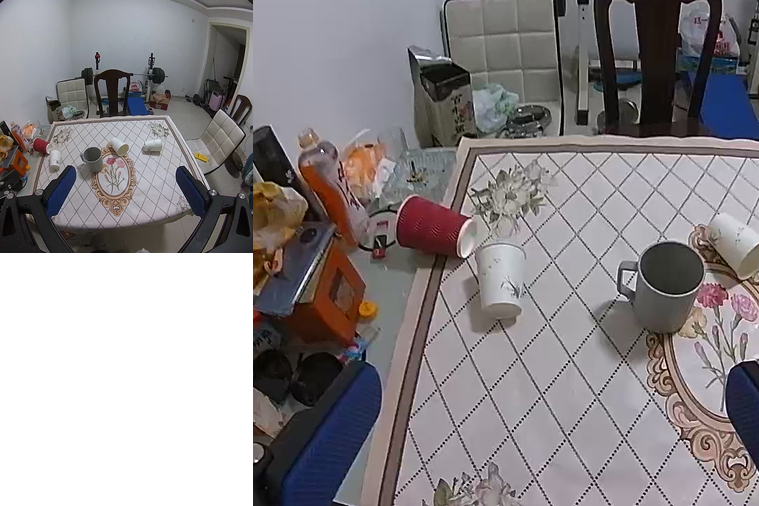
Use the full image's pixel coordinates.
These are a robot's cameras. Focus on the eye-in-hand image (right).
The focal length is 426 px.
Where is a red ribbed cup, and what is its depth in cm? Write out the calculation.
Pixel: (435, 225)
Edge pixels: (429, 254), (444, 205)
Size in the image = √((444 - 429)² + (254 - 205)²) = 51 px
Physical size ≈ 7.7 cm
Depth = focal length · physical size / size in the image = 426 · 7.7 / 51 = 64.3 cm
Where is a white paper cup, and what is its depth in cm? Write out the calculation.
Pixel: (501, 281)
Edge pixels: (499, 319), (502, 239)
Size in the image = √((502 - 499)² + (319 - 239)²) = 80 px
Physical size ≈ 10.9 cm
Depth = focal length · physical size / size in the image = 426 · 10.9 / 80 = 58.0 cm
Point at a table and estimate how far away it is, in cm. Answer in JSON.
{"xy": [589, 463], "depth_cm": 44.3}
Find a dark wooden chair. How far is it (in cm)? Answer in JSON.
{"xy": [656, 47], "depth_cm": 125.2}
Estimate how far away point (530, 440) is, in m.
0.466
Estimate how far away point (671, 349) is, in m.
0.531
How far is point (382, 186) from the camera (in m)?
0.761
